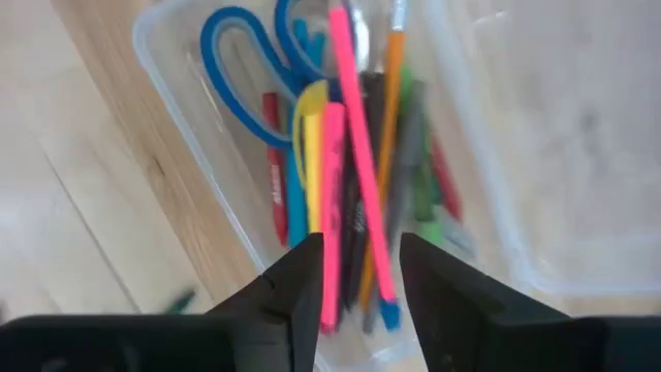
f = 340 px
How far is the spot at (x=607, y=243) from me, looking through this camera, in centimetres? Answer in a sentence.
In this image, the depth of the spot at (x=607, y=243) is roughly 22.0cm.
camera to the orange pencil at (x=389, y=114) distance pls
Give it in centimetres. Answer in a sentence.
In camera coordinates, the orange pencil at (x=389, y=114) has a depth of 16.0cm.
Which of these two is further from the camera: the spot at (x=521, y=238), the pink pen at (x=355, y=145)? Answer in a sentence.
Between the spot at (x=521, y=238) and the pink pen at (x=355, y=145), the more distant from the lens is the spot at (x=521, y=238).
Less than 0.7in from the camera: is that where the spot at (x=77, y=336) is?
No.
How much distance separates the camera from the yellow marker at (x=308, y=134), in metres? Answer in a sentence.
The estimated depth of the yellow marker at (x=308, y=134) from the camera is 0.152m.
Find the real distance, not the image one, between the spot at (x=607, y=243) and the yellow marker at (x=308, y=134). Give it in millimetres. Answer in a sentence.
The vector from the spot at (x=607, y=243) to the yellow marker at (x=308, y=134) has a length of 213mm.
